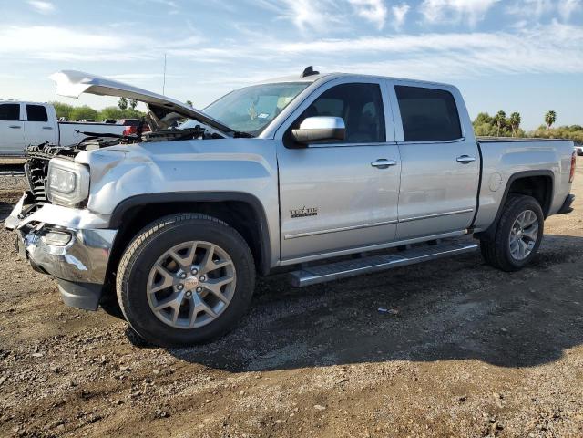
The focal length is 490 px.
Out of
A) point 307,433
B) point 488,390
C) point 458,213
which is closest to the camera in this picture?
point 307,433

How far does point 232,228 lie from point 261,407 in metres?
1.30

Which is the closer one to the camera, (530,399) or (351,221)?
(530,399)

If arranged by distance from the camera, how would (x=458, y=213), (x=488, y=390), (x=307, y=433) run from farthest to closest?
(x=458, y=213) → (x=488, y=390) → (x=307, y=433)

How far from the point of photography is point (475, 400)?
2975 millimetres

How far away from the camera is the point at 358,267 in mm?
4172

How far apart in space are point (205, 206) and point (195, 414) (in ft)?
5.01

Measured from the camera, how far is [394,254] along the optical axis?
15.4 feet

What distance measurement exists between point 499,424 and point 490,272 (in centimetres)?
314

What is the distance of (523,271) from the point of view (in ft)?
18.8

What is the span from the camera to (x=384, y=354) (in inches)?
139

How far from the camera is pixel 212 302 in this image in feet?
11.7

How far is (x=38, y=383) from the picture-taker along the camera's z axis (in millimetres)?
2996

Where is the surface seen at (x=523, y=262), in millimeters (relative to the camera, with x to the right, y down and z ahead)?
(2685, 501, 5715)

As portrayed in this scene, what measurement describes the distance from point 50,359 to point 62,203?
1.05 meters

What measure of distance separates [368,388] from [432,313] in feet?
4.86

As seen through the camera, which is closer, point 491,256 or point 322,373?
point 322,373

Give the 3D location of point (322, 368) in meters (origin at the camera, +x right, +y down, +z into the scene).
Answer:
(0.20, 1.00, 3.30)

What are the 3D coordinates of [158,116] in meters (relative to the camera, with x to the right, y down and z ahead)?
(-1.07, -0.82, 3.97)

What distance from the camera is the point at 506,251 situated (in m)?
5.49

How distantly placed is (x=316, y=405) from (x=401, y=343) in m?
1.09

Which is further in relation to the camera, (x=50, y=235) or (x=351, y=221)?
(x=351, y=221)

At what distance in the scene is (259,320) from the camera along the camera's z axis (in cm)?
404
